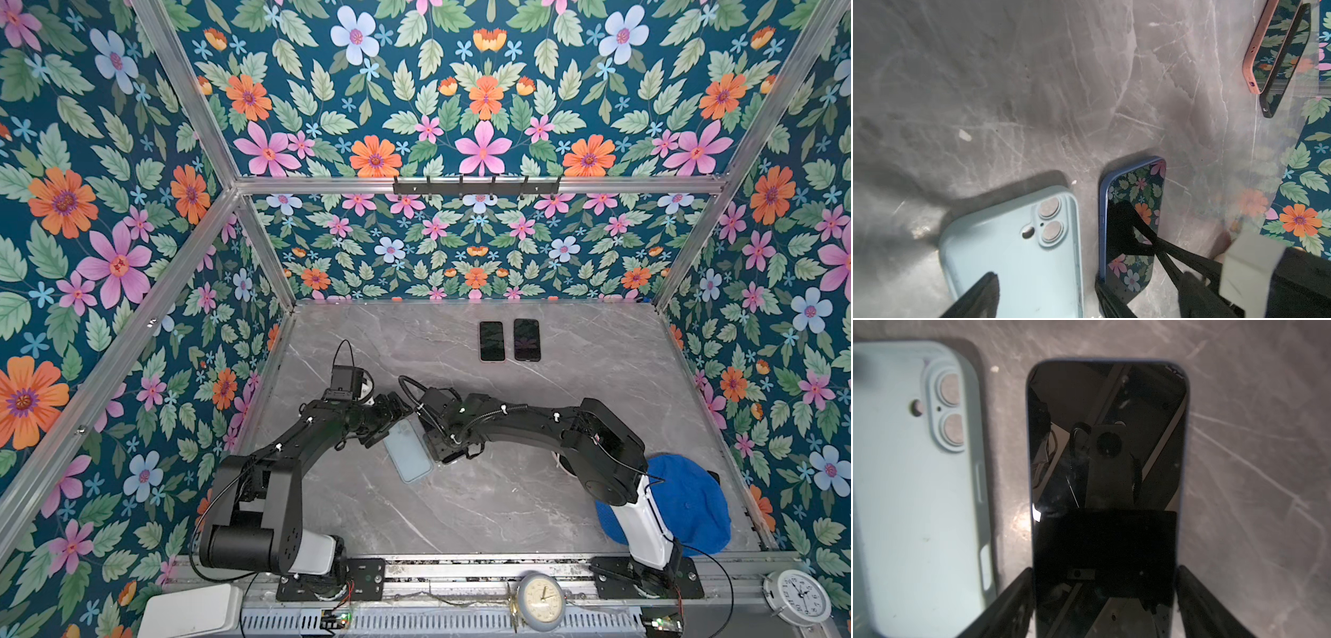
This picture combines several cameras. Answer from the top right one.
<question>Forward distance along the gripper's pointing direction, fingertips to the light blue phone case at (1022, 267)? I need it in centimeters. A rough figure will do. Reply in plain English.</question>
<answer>It's 3 cm.</answer>
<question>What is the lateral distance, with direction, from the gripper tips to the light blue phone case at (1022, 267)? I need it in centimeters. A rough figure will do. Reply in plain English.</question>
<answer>4 cm to the left or so.</answer>
